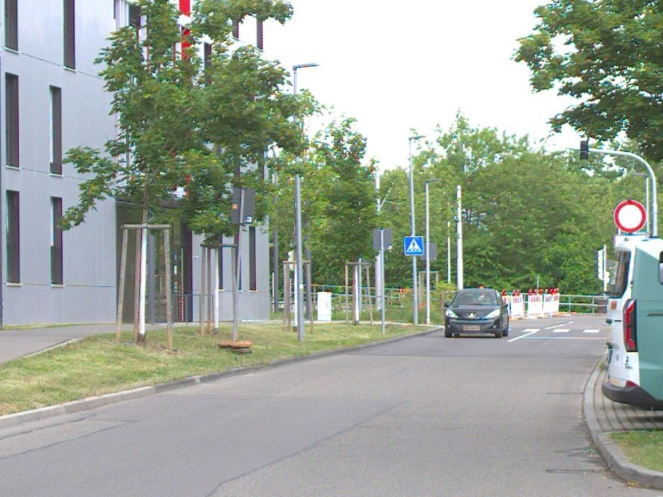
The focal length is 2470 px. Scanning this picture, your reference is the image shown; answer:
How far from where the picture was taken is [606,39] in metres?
44.5

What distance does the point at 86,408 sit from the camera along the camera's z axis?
90.5 feet

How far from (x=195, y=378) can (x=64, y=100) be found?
1117 inches

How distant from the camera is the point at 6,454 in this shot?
71.1 ft

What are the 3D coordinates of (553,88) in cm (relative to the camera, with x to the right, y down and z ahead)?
(400, -286, 4457)

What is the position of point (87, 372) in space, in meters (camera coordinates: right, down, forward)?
(-3.27, 1.64, 33.05)

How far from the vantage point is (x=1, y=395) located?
92.9ft

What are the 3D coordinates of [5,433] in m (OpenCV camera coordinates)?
(-3.21, 1.81, 24.29)

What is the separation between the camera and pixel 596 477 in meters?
19.9

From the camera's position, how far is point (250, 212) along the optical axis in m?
51.1

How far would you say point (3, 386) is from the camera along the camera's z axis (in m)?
29.5

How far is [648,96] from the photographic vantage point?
151 ft

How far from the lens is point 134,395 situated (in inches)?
1208
